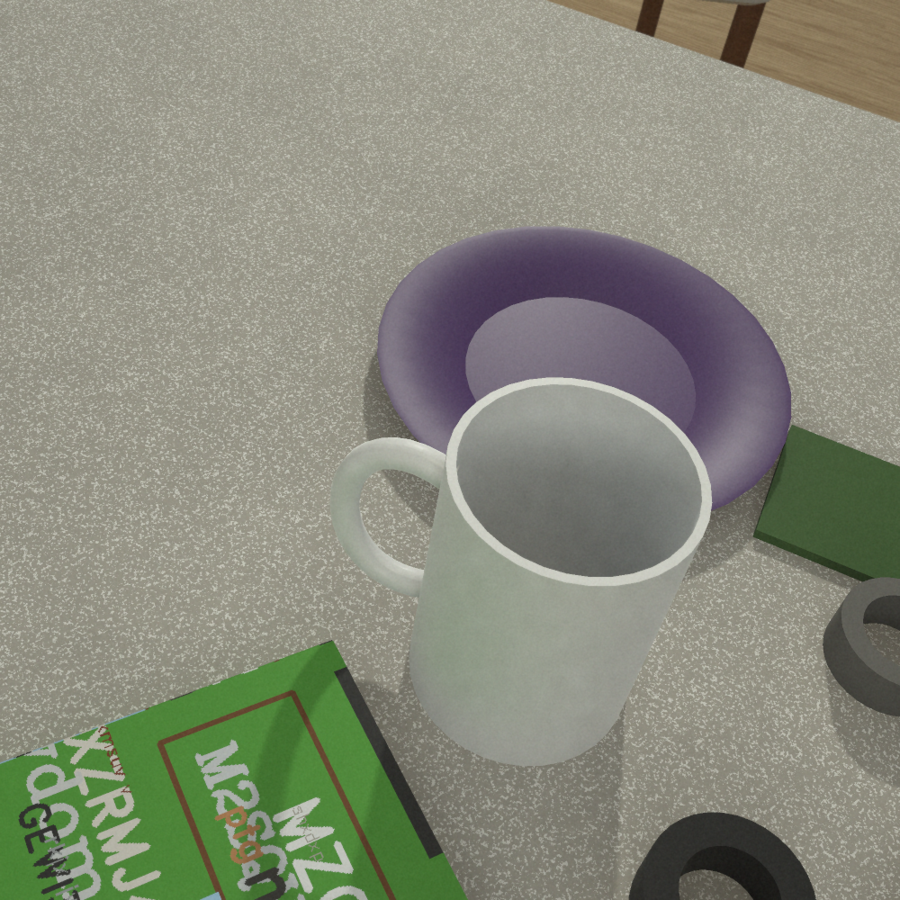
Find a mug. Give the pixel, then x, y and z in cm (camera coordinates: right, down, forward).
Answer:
(557, 507), at (3.7, 2.0, 42.3)

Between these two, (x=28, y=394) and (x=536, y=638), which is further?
(x=28, y=394)

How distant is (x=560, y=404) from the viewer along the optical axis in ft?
1.263

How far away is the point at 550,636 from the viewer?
34.9 cm

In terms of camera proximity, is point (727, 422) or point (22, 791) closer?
point (22, 791)

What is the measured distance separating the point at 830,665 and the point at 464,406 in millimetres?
175

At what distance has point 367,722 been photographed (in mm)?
398

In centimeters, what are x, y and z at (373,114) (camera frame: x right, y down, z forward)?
(-4.1, -17.8, 64.6)

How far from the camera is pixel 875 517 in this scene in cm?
49.5

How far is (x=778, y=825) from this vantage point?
1.332 ft

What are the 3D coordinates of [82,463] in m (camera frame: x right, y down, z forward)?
(-0.142, 0.005, 0.468)

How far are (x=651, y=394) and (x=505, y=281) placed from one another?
87 mm

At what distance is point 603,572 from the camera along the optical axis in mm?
433

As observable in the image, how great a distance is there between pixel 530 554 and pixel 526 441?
0.211 ft

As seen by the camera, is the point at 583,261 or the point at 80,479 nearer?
the point at 80,479

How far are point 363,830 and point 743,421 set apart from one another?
242 millimetres

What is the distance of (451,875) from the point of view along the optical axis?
0.368 meters

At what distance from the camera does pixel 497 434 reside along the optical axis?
386 millimetres
